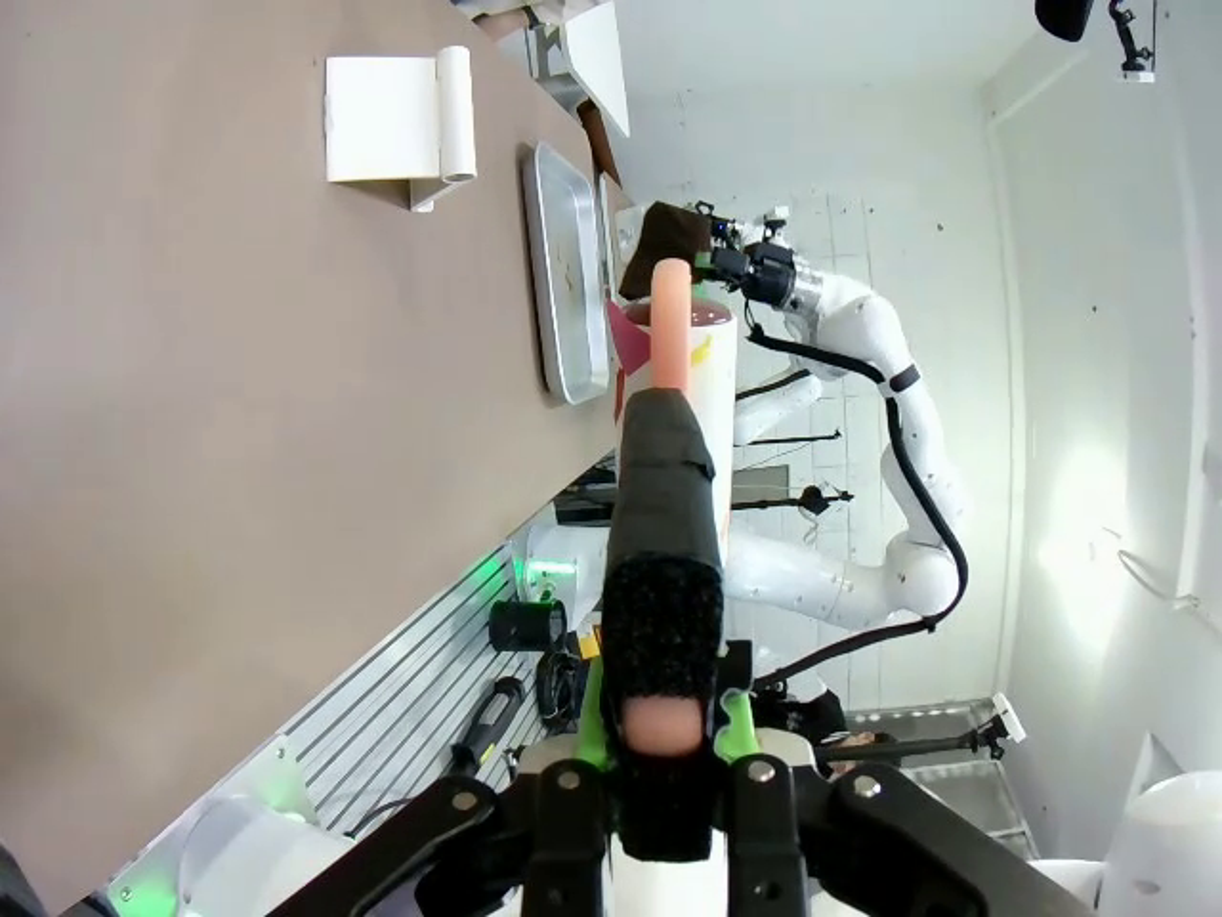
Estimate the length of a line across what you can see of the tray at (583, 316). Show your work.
Physical size ≈ 37.0 cm
Edge pixels: (555, 152), (580, 401)
Size in pixels = √((580 − 555)² + (401 − 152)²) = 250 px
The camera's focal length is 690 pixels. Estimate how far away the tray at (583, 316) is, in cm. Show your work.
Depth = focal length × physical size / size in pixels = 690 × 37.0 / 250 = 102.1 cm
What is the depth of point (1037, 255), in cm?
318.0
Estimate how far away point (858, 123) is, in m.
3.706
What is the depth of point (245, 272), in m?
0.357
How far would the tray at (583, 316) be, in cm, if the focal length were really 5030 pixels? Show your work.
Depth = focal length × physical size / size in pixels = 5030 × 37.0 / 250 = 744.4 cm
